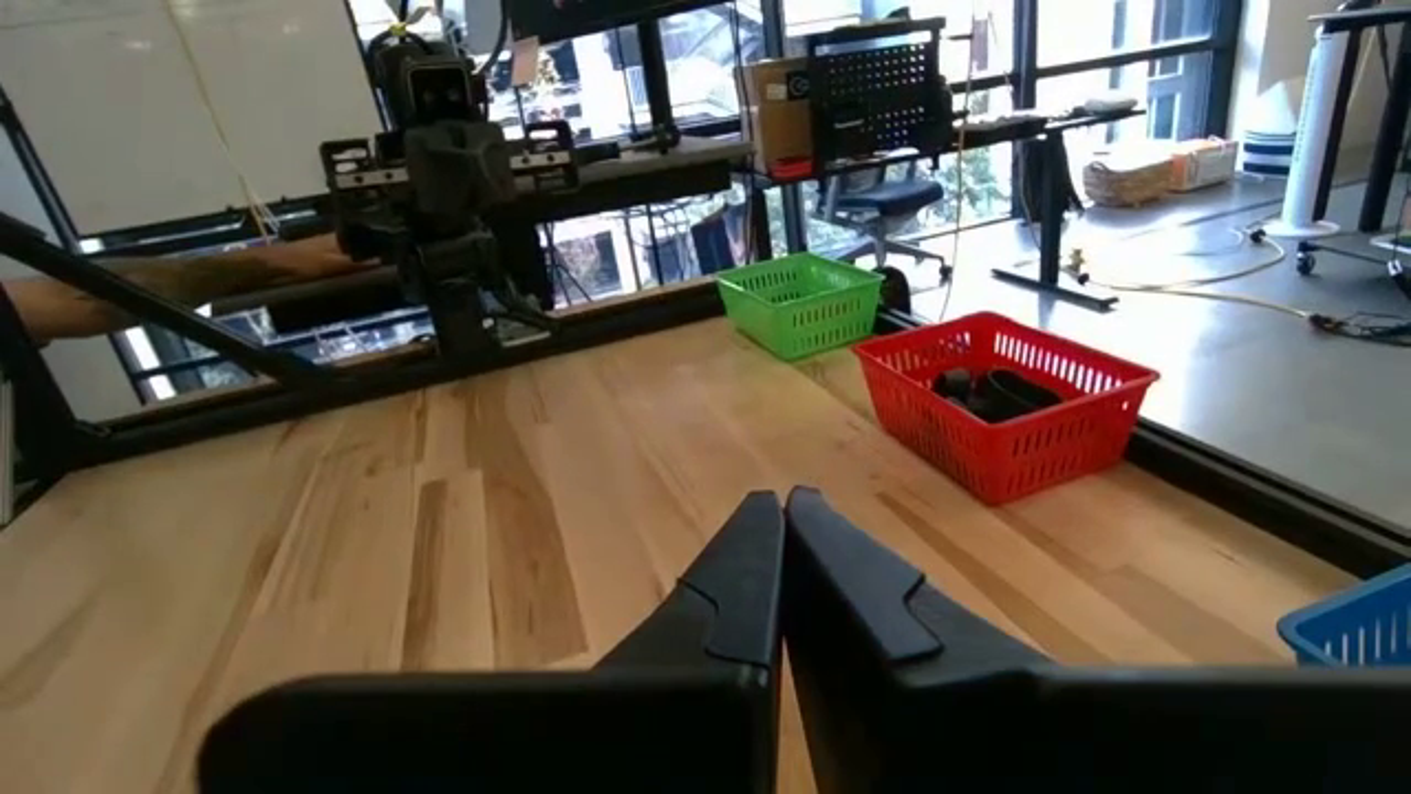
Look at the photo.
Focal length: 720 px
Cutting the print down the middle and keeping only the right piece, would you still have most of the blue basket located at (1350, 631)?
yes
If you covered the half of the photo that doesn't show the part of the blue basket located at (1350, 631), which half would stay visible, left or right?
right
